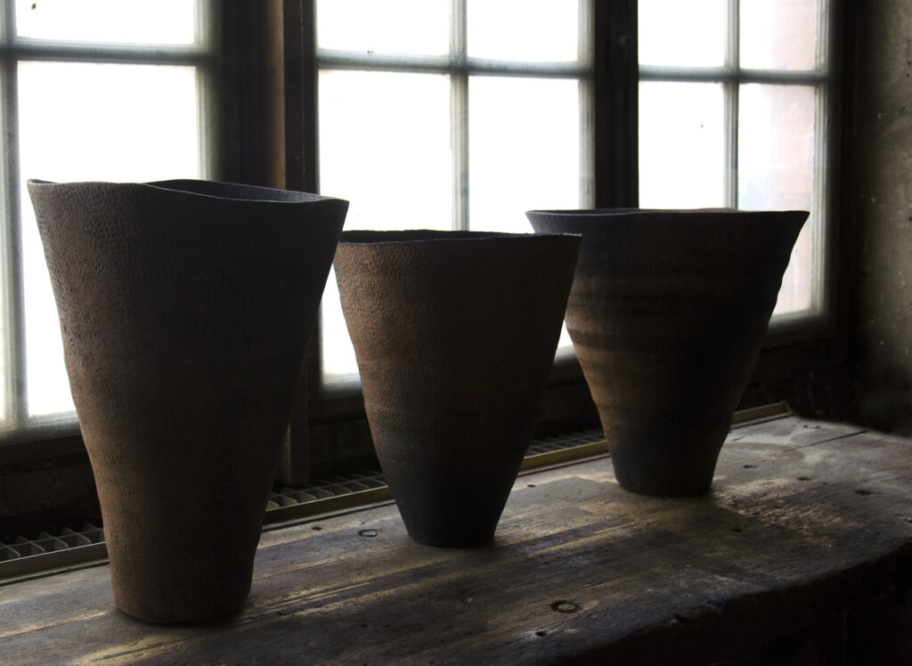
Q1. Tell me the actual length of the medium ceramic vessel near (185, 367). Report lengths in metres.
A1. 0.44

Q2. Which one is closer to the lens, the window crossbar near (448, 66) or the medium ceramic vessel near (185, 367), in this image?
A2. medium ceramic vessel

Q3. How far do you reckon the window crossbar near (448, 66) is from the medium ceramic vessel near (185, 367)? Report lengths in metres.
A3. 0.95

